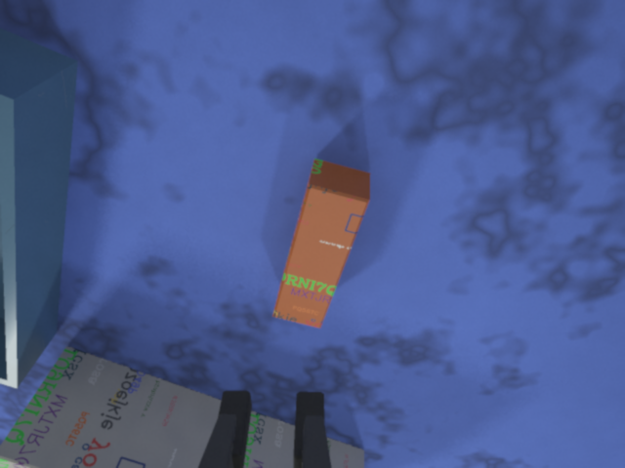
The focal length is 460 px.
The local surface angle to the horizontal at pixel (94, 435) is 90 deg.
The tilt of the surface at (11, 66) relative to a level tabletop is 90 deg.
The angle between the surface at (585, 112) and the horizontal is 0 deg.
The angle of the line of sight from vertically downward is 38 deg.
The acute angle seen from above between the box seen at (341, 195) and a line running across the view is 77 deg.
